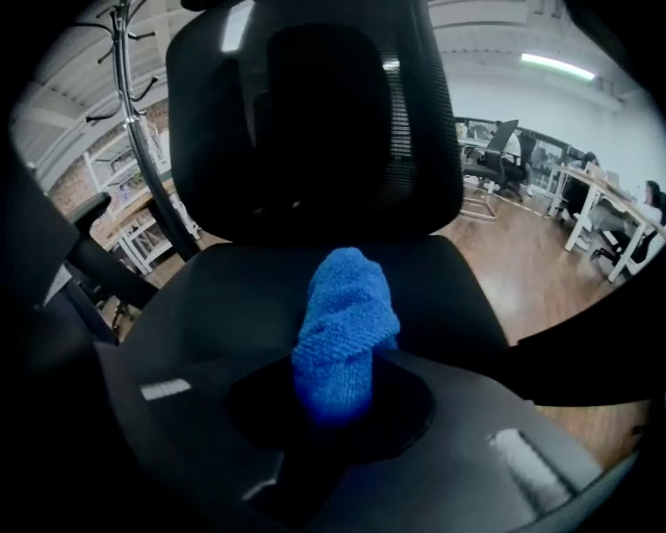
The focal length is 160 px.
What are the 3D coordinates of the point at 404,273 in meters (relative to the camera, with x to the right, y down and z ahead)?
(0.074, 0.009, 0.159)

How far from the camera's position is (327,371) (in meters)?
0.07

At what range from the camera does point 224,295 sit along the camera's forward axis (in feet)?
0.64

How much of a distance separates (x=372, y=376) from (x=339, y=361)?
23mm

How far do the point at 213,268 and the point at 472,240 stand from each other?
1501 mm

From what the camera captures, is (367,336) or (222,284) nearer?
(367,336)

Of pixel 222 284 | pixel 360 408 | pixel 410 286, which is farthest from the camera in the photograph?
pixel 222 284

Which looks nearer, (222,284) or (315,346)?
(315,346)

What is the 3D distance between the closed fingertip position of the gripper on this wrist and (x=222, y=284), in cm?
19.6

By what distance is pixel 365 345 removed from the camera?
0.243 feet

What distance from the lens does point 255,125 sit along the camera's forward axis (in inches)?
6.02

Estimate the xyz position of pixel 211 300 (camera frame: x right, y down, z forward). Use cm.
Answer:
(-17.6, 5.2, 19.0)

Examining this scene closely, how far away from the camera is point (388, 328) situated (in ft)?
0.27

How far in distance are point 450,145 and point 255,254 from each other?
31.4 centimetres

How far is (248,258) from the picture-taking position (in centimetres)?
24.8

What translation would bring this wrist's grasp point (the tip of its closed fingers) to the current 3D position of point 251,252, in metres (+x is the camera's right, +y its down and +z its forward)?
(-0.141, -0.074, 0.155)

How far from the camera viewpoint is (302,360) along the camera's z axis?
0.243 ft

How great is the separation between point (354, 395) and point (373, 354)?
0.077 ft

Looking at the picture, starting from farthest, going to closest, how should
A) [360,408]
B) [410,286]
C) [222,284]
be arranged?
1. [222,284]
2. [410,286]
3. [360,408]

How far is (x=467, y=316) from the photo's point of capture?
10.9 centimetres

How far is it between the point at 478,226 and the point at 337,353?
1711mm

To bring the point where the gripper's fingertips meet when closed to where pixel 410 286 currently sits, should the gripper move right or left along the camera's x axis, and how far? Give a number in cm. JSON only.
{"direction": "right", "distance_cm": 8.2}

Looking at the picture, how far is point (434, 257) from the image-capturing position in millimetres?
167

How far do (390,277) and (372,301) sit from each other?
0.08 m

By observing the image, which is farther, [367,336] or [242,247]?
[242,247]

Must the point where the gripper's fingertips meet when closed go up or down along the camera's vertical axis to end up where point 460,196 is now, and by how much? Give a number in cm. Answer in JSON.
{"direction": "up", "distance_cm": 14.0}

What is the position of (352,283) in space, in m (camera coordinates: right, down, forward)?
(0.011, 0.012, 0.096)
